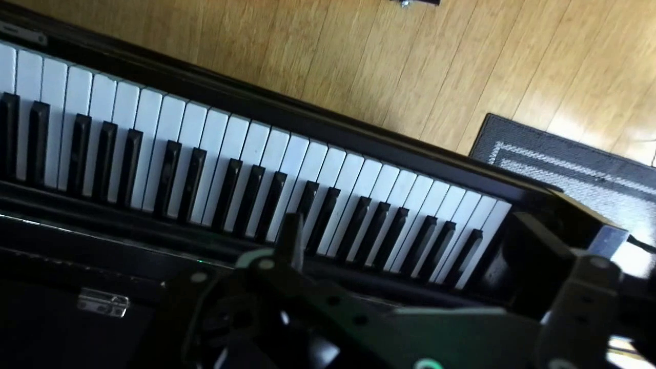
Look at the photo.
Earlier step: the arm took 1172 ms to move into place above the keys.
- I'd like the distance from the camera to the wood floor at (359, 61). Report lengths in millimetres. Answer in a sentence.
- The wood floor at (359, 61) is at a depth of 1101 mm.
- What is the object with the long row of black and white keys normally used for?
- It is used for playing music.
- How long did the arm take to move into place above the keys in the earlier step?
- 1172 ms
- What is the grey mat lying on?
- The grey mat is lying on the wood floor.
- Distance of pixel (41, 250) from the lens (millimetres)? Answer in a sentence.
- From the lens, pixel (41, 250) is about 389 mm away.
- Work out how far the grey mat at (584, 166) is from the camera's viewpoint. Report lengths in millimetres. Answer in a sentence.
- Along the camera's viewing axis, the grey mat at (584, 166) is 1281 mm out.
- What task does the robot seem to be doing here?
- Possibly playing the piano
